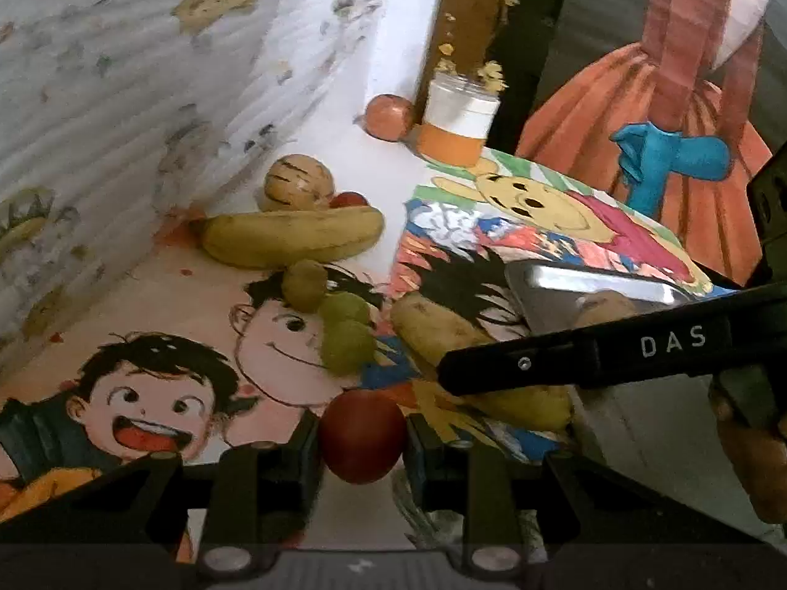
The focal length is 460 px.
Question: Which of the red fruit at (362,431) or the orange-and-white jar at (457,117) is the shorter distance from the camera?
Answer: The red fruit is nearer the lens.

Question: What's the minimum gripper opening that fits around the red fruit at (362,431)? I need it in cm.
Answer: roughly 2.7 cm

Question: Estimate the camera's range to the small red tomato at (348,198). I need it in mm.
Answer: Estimated at 332 mm.

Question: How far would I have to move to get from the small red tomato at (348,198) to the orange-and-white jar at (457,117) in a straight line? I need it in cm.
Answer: Roughly 22.1 cm in a straight line.

